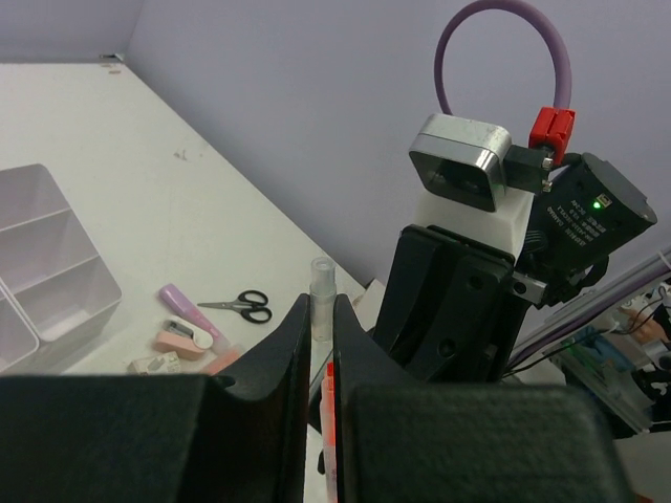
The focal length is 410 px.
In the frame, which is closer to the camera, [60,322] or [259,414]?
[259,414]

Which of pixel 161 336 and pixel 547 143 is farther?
pixel 161 336

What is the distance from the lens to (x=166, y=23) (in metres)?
0.82

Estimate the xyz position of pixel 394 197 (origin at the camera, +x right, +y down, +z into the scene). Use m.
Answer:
(0.102, -0.110, 0.792)

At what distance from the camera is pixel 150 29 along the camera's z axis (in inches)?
33.01

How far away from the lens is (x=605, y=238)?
22.6 cm

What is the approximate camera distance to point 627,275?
67.0 centimetres

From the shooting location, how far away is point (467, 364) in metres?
0.21

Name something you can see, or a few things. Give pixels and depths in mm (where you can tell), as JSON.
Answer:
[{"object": "clear-capped white pen", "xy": [322, 284]}, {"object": "organizer", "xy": [47, 278], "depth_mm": 380}, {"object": "pink eraser", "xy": [174, 341], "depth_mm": 493}, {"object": "pink marker", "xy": [189, 311], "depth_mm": 541}]

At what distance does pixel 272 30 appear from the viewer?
750mm

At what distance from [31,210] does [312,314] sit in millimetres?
437

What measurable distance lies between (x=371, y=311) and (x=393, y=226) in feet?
0.57

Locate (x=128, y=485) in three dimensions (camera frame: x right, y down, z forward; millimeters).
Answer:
(-16, 17, 30)

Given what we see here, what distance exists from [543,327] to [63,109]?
3.008 ft

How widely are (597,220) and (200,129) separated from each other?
0.84 meters

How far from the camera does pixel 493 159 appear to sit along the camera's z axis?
17.3 centimetres

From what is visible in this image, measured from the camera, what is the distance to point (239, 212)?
764 mm

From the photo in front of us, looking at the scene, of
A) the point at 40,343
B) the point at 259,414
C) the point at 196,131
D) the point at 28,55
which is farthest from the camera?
the point at 196,131
